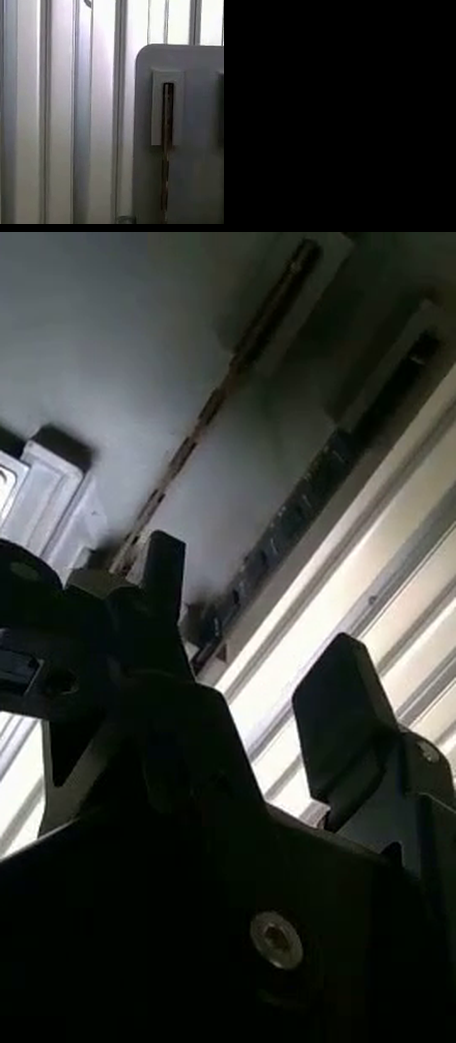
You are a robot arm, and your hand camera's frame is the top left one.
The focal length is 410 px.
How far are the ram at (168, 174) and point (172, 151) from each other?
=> approx. 0.012 metres
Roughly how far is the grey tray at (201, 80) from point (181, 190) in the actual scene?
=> approx. 0.060 metres
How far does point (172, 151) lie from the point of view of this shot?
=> approx. 0.217 metres
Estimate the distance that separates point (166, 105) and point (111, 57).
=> approx. 0.045 metres
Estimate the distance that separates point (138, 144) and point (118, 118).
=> approx. 0.018 metres
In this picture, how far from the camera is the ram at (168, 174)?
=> approx. 0.214 metres
